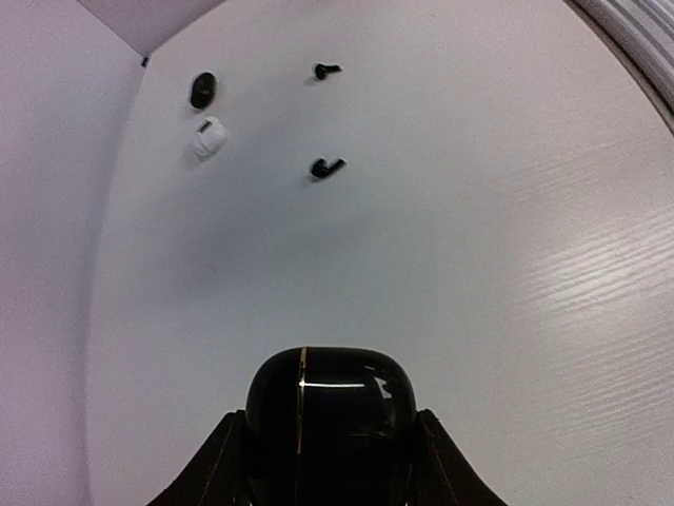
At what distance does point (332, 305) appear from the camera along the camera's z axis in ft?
0.904

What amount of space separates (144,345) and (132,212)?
0.204 metres

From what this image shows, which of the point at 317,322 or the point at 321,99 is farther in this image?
the point at 321,99

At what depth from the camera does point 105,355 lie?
0.393 meters

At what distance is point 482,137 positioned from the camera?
0.866 feet

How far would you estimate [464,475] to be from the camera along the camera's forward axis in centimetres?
6.1

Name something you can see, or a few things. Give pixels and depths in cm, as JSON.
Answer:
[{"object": "glossy black case", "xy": [329, 412], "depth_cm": 8.0}]

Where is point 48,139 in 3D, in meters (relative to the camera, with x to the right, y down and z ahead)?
(-0.464, -0.179, 0.457)

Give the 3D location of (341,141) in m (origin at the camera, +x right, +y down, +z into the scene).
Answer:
(0.014, -0.098, 0.327)

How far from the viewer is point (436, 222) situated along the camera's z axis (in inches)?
10.21

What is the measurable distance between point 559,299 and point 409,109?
20.7 cm

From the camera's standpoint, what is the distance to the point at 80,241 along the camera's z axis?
19.01 inches

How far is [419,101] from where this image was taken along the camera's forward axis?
303 mm

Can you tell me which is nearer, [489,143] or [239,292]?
[489,143]

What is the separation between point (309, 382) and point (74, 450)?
507 mm

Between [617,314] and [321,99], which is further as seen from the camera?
[321,99]

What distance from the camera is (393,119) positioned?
1.016 ft

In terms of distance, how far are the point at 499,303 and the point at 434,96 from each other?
192 mm
